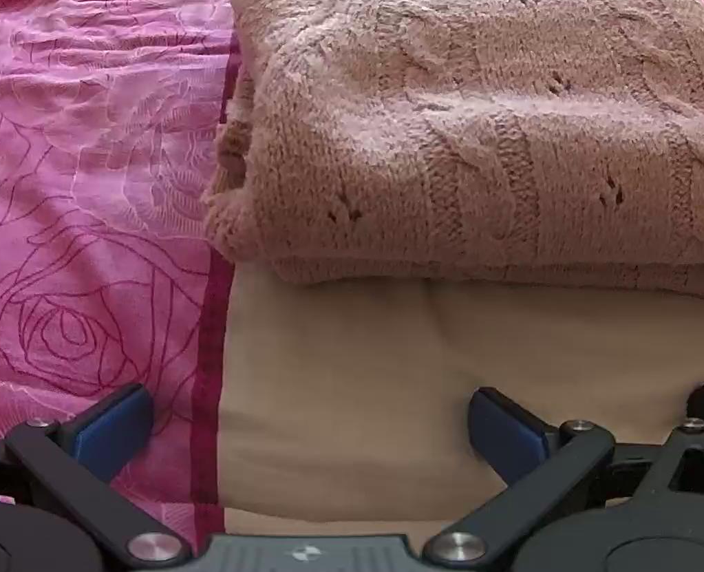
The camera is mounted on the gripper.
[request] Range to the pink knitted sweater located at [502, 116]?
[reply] around 0.131 metres
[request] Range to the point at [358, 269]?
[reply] around 0.154 metres
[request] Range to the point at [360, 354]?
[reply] around 0.155 metres
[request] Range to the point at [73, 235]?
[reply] around 0.168 metres
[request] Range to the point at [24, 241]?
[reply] around 0.164 metres
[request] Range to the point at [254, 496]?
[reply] around 0.132 metres
